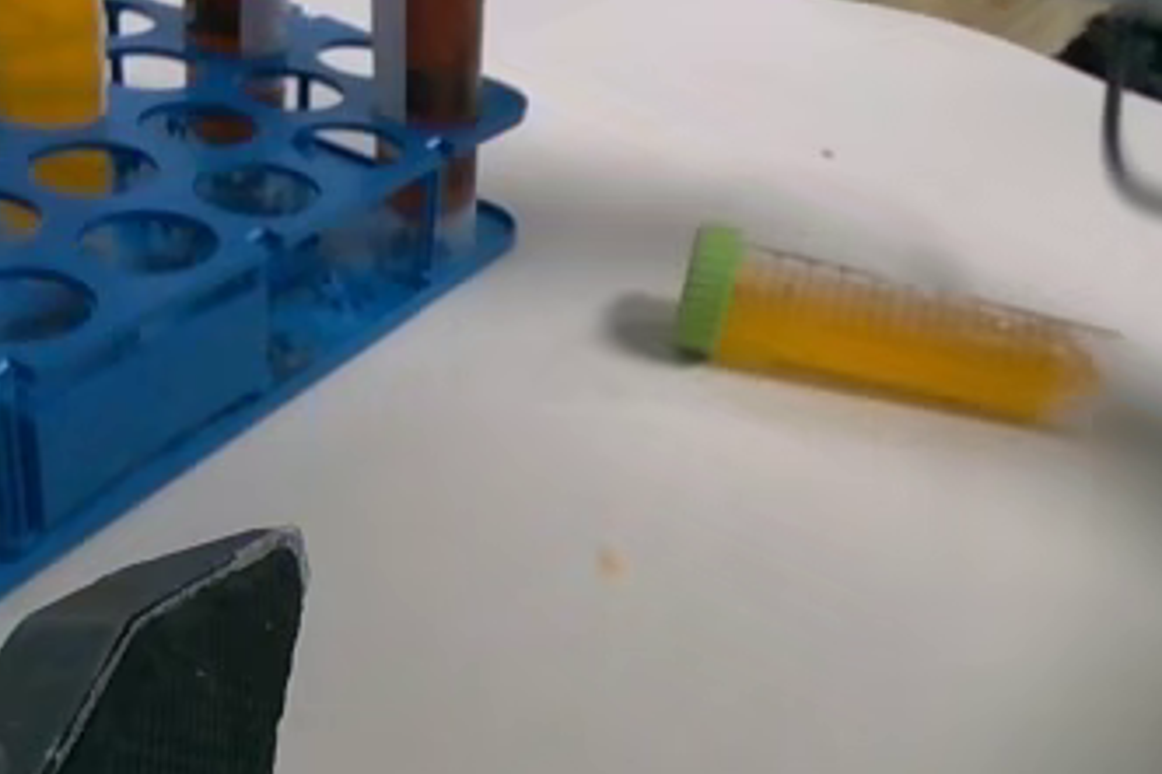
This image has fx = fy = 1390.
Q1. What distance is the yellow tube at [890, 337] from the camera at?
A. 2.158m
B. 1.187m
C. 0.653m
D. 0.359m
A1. D

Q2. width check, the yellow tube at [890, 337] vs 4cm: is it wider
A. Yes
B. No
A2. B

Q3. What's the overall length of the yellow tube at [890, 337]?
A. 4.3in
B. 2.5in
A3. A

